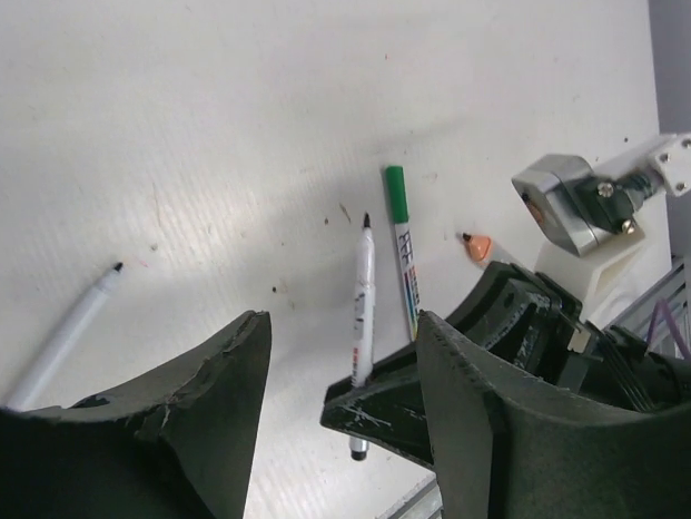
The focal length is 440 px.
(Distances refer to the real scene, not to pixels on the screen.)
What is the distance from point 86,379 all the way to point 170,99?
15.4 centimetres

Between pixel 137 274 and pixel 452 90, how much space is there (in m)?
0.271

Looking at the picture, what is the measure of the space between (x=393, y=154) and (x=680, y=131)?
0.468m

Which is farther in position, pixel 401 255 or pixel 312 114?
pixel 401 255

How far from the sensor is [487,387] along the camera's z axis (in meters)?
0.083

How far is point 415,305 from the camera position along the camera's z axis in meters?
0.330

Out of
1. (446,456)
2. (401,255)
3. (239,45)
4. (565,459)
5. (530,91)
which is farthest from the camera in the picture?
(530,91)

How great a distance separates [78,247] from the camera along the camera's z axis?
21.6 cm

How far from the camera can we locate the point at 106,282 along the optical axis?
8.62 inches

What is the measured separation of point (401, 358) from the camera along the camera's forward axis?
0.752 ft

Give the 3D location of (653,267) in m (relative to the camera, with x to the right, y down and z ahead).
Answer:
(0.400, 0.011, 0.563)

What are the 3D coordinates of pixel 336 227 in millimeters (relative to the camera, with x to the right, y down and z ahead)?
(-6, -21, 298)

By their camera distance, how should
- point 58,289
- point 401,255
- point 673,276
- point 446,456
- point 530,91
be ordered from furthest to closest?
point 673,276
point 530,91
point 401,255
point 58,289
point 446,456

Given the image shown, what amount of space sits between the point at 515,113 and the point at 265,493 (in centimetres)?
36.9

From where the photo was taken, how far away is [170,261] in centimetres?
24.1

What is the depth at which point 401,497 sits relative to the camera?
1.130ft

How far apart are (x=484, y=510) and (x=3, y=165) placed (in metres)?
0.236

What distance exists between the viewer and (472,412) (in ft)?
0.279

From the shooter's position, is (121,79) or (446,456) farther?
(121,79)

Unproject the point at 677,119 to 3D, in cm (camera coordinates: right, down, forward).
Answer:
(42.2, -17.8, 55.6)

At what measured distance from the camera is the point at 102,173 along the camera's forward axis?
220 mm

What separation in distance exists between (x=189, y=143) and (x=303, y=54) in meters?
0.095

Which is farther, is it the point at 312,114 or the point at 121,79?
the point at 312,114
